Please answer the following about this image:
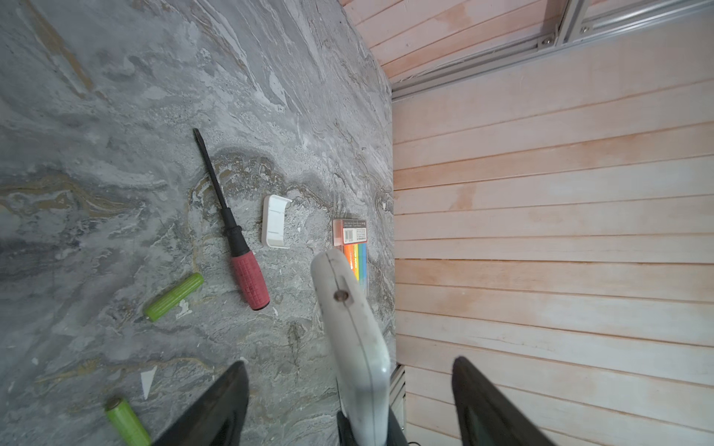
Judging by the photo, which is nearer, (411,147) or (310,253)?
(310,253)

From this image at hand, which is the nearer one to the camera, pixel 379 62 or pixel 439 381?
pixel 379 62

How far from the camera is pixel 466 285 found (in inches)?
24.99

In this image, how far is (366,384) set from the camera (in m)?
0.073

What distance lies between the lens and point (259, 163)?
0.900 feet

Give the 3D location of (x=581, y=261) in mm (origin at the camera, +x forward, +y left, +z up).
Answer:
(534, -498, -62)

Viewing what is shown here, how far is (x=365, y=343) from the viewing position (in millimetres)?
74

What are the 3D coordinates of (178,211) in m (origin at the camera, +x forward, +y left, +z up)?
(0.201, 0.137, 0.014)

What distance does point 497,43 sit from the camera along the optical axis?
0.579m

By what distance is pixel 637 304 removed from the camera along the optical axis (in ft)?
1.617

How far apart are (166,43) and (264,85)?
3.93 inches

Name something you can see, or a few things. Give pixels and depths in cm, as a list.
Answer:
- red-handled screwdriver [233,231]: 23.0 cm

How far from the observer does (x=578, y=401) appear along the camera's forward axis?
0.529 m

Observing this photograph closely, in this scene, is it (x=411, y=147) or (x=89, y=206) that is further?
(x=411, y=147)

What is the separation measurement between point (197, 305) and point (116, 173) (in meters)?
0.110

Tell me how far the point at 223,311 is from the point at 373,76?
0.539 metres

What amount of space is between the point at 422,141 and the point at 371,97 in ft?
0.717

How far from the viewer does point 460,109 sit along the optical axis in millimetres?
650
